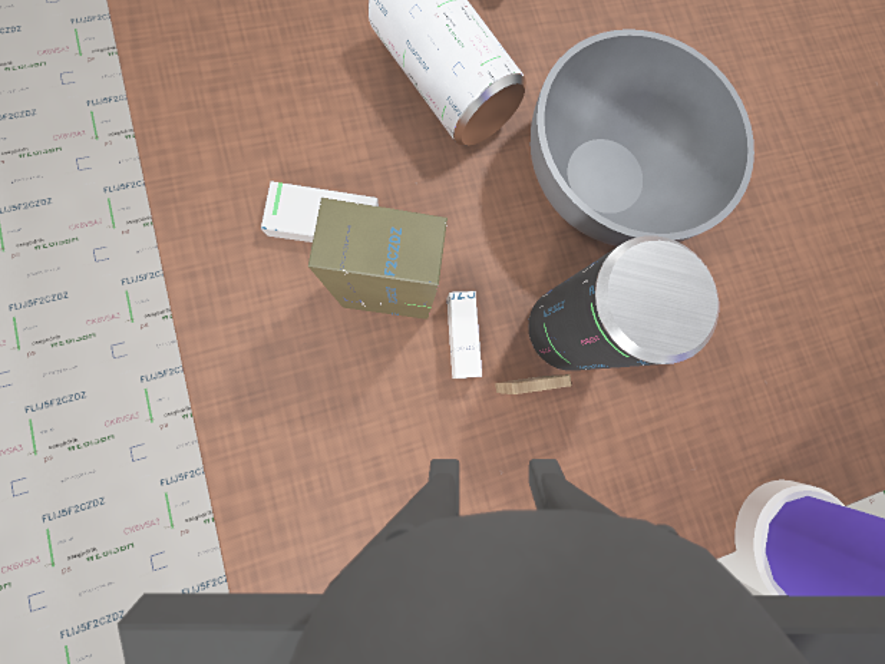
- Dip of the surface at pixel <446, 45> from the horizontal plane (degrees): 25
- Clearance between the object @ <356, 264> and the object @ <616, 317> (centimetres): 7.7
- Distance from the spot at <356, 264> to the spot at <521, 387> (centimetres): 13.0
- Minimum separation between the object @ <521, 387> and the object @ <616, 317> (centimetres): 0.9
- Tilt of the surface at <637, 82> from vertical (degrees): 30
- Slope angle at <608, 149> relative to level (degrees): 0
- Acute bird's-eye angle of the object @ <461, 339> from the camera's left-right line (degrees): 86
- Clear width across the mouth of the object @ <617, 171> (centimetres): 15.0
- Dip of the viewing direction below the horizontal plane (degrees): 81
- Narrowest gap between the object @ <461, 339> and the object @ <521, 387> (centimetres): 1.5
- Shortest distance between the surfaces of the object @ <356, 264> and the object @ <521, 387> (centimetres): 7.0
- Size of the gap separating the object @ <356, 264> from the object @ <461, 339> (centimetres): 1.2
